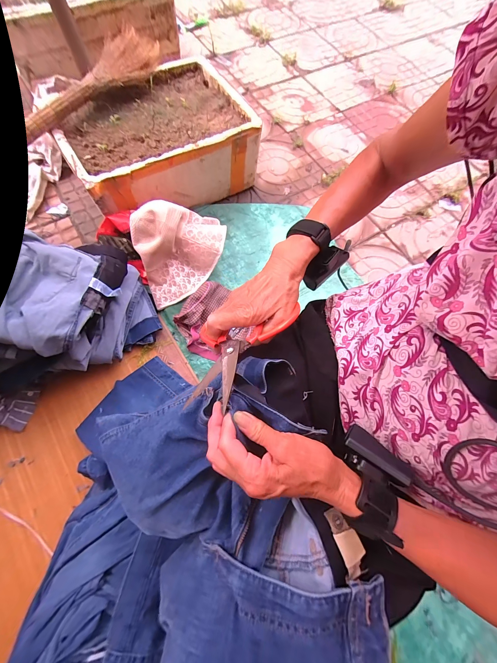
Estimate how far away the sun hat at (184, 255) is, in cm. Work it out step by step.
Endpoints: (161, 200), (161, 310)
True span ≈ 31.5 cm
Apparent span = 310 - 200 = 110 px
Focal length ≈ 250 px
Depth = focal length × true span / apparent span = 250 × 31.5 / 110 = 71.6 cm
